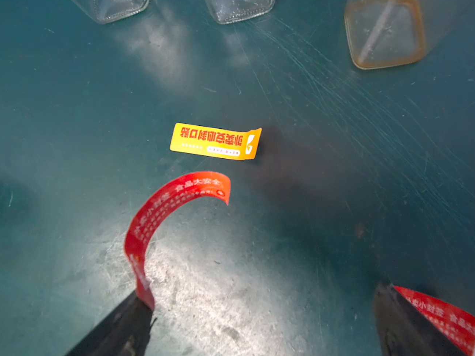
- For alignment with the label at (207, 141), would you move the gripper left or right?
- left
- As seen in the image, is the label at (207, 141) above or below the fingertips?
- above
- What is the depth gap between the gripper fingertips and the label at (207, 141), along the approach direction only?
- 0.116 metres
